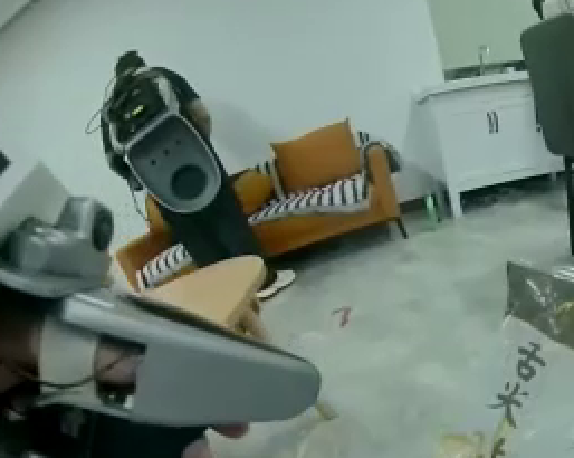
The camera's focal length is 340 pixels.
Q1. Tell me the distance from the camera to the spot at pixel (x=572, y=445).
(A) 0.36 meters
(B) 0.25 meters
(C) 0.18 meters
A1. A

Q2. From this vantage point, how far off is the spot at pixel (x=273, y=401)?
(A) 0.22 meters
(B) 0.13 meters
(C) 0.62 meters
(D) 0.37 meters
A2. B

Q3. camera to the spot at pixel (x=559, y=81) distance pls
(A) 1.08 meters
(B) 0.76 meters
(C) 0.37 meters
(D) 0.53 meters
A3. B

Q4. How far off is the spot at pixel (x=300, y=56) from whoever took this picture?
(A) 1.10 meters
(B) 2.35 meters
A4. B

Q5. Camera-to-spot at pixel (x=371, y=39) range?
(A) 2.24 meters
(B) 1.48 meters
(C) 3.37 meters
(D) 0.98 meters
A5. A

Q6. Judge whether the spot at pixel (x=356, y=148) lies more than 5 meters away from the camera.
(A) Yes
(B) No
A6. B

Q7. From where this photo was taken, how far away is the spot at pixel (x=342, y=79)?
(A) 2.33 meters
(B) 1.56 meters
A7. A

